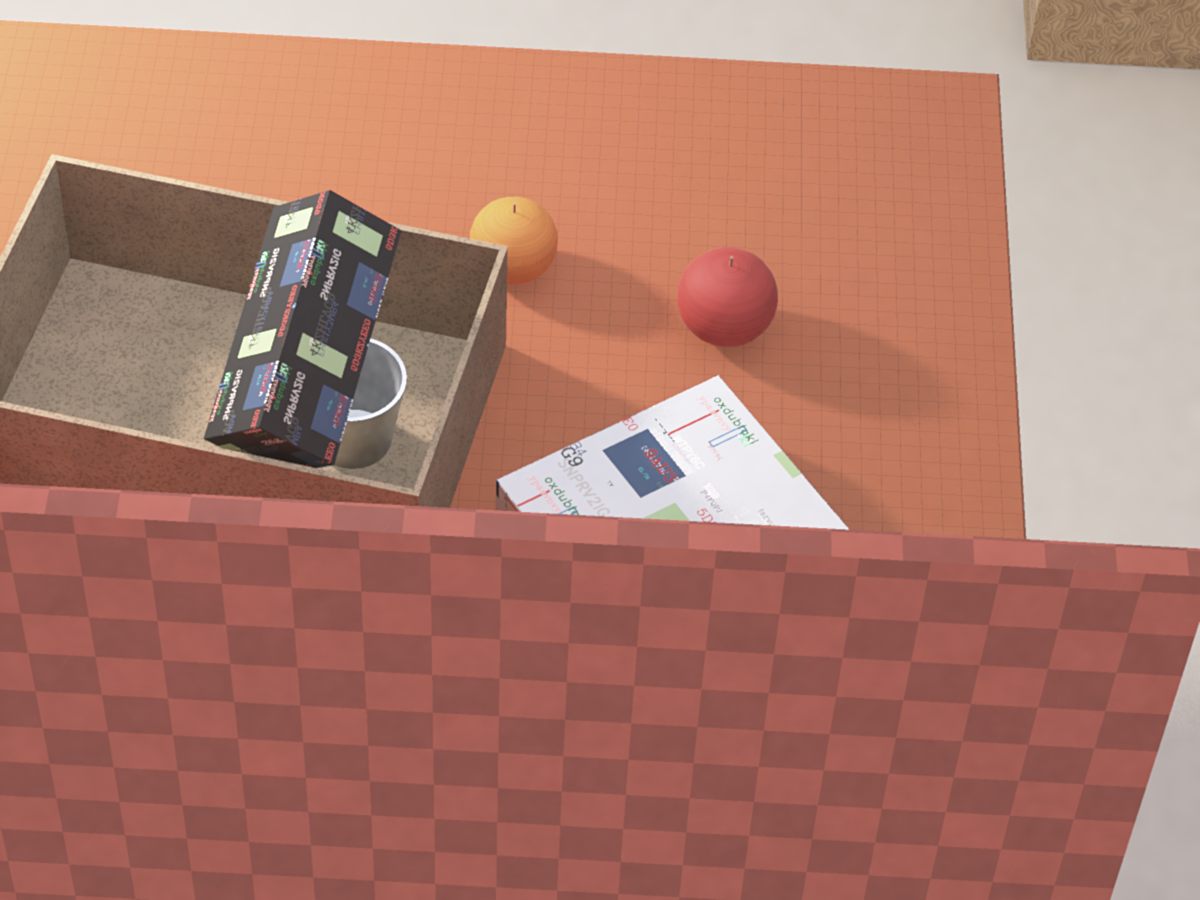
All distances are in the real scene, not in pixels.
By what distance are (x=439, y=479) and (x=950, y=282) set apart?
51.0cm

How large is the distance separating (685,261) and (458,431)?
1.021ft

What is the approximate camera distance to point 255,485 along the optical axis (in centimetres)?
228.2

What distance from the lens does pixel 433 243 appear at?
2415 millimetres

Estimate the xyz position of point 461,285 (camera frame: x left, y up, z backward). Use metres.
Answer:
(0.111, 0.132, -2.445)

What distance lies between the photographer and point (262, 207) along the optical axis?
243.1 centimetres

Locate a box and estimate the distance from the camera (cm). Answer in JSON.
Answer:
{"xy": [304, 331], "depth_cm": 227.2}

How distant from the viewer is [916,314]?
2.54m

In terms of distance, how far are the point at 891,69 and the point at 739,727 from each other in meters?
1.02

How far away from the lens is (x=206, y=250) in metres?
2.49

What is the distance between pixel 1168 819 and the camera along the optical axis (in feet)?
10.47

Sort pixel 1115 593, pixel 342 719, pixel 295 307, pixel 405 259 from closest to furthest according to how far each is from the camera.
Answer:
pixel 1115 593 → pixel 342 719 → pixel 295 307 → pixel 405 259

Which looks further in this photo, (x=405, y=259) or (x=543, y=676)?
(x=405, y=259)

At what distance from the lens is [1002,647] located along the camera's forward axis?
177.4 cm

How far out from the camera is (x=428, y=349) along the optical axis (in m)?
2.49

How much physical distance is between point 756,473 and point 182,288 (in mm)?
520

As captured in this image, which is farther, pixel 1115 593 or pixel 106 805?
pixel 106 805

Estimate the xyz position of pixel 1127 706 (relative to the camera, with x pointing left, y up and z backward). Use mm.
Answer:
(-315, -153, -1816)
